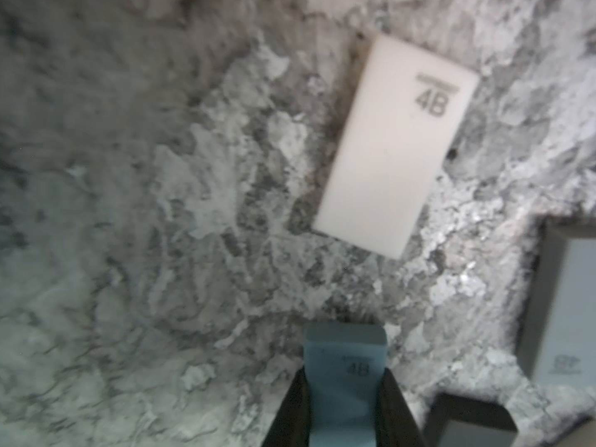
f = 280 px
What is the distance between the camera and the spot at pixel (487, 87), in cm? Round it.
Close to 6 cm.
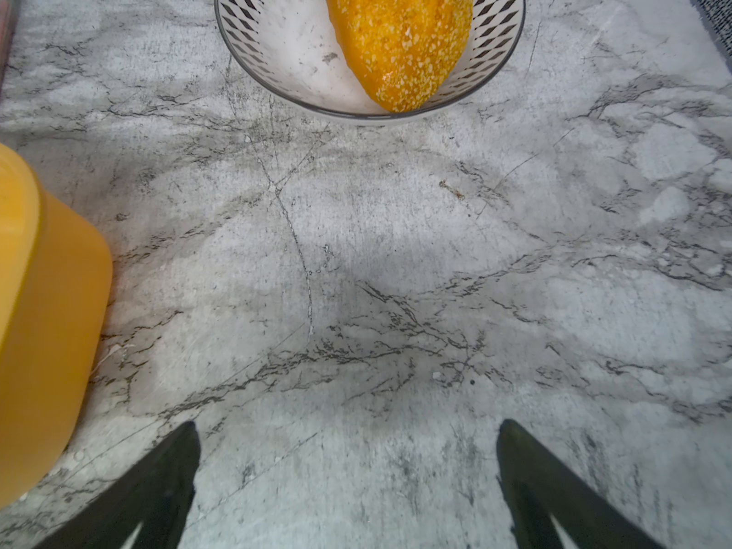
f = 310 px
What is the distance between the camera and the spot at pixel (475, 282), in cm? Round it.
Close to 19 cm.
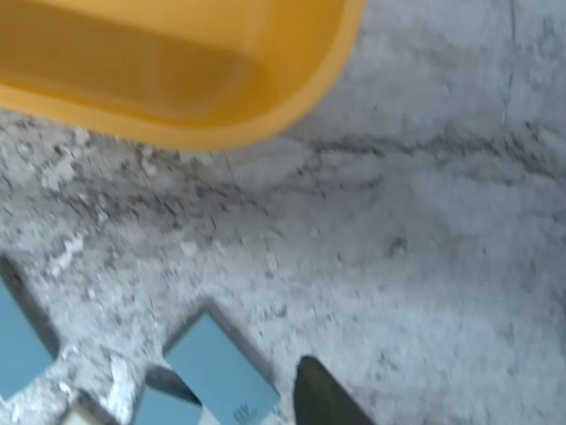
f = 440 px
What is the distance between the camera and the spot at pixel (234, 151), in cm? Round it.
Close to 20 cm.
